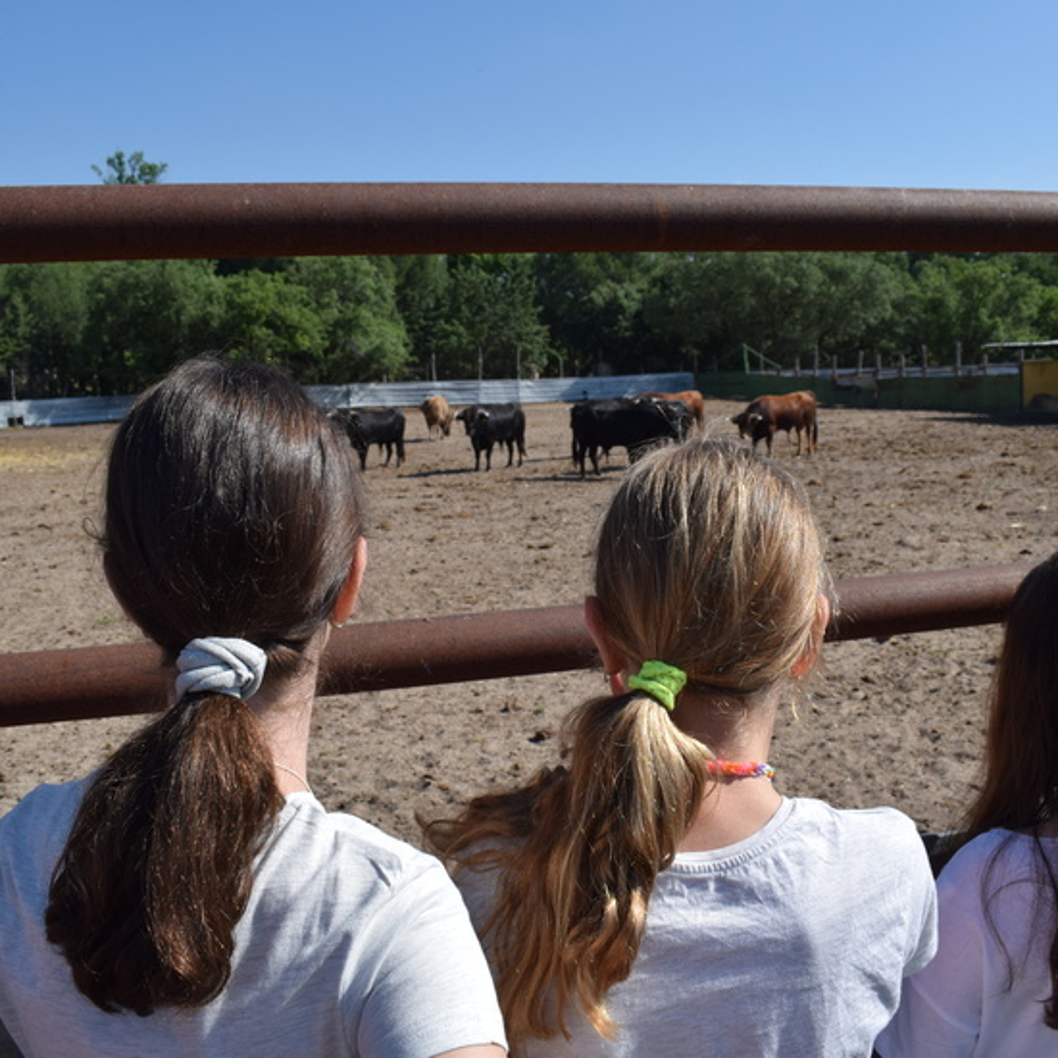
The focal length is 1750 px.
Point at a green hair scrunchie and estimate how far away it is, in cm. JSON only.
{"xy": [660, 681], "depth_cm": 131.2}
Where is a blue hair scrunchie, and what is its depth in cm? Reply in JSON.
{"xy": [220, 668], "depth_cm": 116.7}
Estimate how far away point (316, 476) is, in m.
1.246
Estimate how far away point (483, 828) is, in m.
1.371
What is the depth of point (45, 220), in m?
1.324
